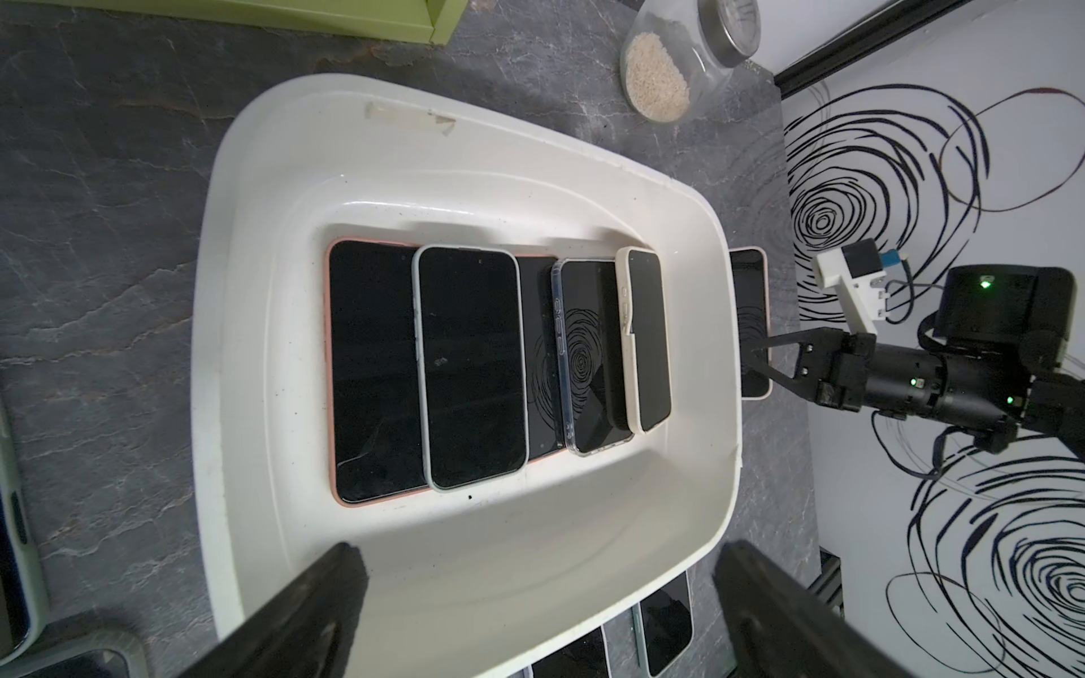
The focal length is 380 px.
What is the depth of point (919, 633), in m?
0.552
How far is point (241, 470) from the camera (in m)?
0.156
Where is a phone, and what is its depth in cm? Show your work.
Pixel: (469, 314)
Endpoints: (418, 368), (524, 362)
Span in pixels = sqrt((524 - 418)**2 + (368 - 362)**2) = 106 px
Actual span ~ 7.3 cm
Distance = focal length * actual span / span in pixels = 380 * 7.3 / 106 = 26.2 cm
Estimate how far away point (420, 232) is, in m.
0.257
